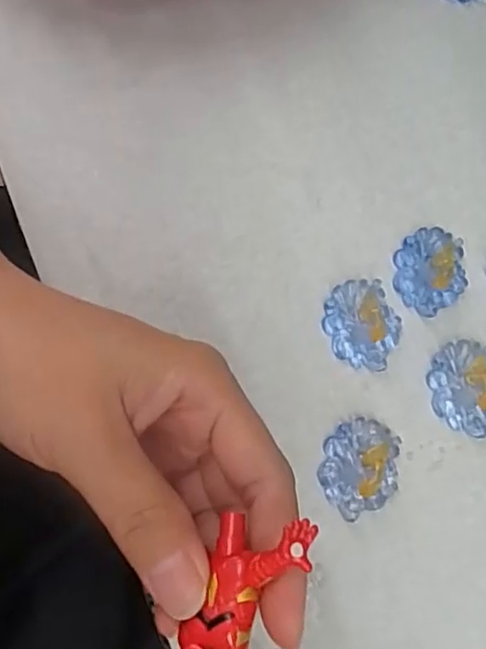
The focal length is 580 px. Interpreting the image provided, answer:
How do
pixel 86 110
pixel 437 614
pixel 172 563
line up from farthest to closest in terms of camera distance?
pixel 86 110 > pixel 437 614 > pixel 172 563

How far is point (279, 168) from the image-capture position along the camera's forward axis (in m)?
0.259

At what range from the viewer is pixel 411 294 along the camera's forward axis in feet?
0.813

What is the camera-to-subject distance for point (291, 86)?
10.43 inches

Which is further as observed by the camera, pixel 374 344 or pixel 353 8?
pixel 353 8

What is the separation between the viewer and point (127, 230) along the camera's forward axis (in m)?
0.256

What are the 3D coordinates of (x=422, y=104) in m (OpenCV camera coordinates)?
(0.085, -0.105, 0.264)

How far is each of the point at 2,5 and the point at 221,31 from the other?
0.104 m

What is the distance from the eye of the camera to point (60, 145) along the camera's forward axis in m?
0.261

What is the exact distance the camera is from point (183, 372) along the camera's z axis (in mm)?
170

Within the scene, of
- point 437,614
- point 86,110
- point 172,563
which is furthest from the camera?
point 86,110

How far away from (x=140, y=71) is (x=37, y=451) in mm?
185

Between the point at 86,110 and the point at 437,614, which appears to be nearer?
the point at 437,614

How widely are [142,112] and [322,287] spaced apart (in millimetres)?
115

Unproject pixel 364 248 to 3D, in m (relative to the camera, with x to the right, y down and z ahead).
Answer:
(0.054, -0.035, 0.252)

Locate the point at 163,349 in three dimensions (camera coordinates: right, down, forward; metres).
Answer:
(-0.023, 0.006, 0.172)

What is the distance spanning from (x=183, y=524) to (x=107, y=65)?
8.25 inches

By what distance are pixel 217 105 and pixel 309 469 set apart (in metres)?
0.165

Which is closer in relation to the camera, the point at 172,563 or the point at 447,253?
the point at 172,563

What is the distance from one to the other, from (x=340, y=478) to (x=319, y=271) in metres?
0.086

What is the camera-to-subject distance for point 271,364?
0.248 metres

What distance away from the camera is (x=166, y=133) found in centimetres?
26.2

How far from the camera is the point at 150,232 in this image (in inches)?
10.06
